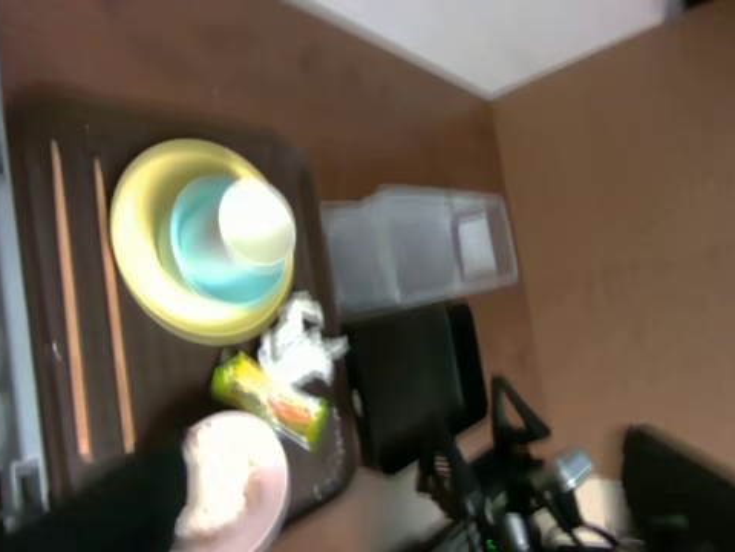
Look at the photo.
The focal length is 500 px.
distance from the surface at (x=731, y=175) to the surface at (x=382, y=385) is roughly 0.677 m
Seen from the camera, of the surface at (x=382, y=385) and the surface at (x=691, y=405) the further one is the surface at (x=691, y=405).
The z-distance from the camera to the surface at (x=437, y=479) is 0.442 m.
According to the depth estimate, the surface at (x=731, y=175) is 0.784 m from the camera.
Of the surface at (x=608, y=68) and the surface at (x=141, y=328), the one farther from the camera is the surface at (x=608, y=68).
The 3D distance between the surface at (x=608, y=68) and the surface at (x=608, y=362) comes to 0.559 m.
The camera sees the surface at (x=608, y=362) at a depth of 0.926 m.
